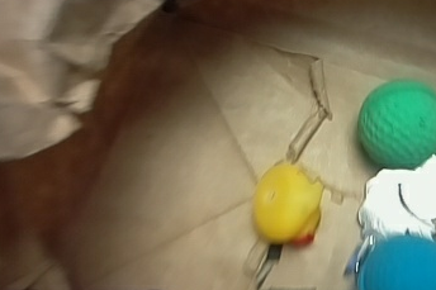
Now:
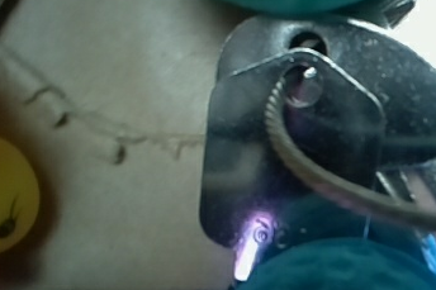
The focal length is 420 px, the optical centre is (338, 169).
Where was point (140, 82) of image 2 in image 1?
[346, 173]
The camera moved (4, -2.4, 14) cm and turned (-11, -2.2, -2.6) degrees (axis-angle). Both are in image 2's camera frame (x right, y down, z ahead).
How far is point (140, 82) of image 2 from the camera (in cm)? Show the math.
Match in image 1: (346, 173)
Lens distortion: small
With the camera's turn undone = (346, 173) rotated by (11, 2.2, 2.6) degrees = (364, 92)
Disparity in x = 364 - 140 = 224 px
Pixels from centre = 364 - 338 = 26 px
Depth = (focal length * move right - pixels from centre * move ahead) / disparity = (420 * 4 - 26 * 14) / 224 = (1680 - 364) / 224 = 1316 / 224 = 5.9 cm
